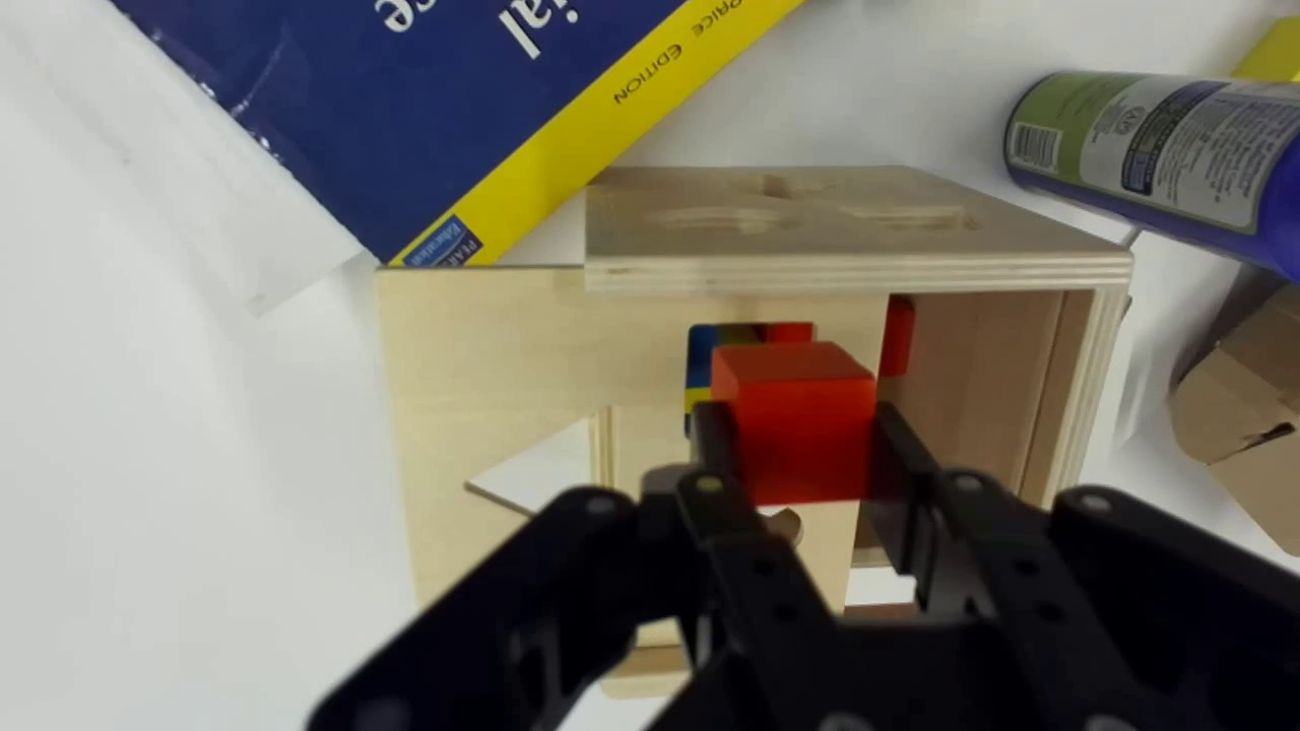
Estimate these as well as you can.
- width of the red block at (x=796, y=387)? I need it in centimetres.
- About 2.9 centimetres
